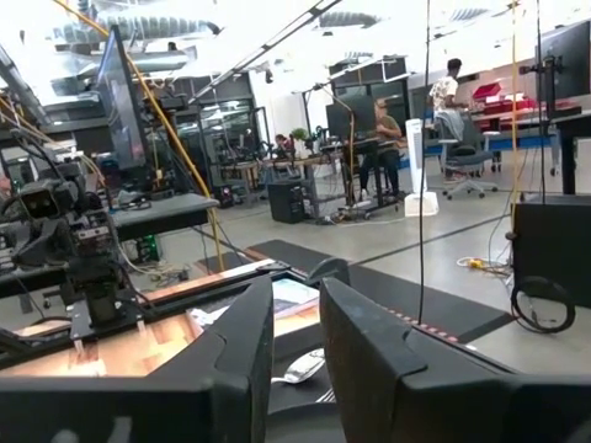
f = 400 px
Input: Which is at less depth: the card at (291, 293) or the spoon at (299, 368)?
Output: The spoon
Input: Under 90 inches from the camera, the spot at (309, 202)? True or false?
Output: False
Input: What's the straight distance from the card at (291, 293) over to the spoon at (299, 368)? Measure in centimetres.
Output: 25.1 centimetres
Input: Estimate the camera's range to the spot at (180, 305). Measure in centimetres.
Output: 75.5 centimetres
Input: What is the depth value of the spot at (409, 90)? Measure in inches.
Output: 215.6 inches
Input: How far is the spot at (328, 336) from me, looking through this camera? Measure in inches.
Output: 3.9 inches
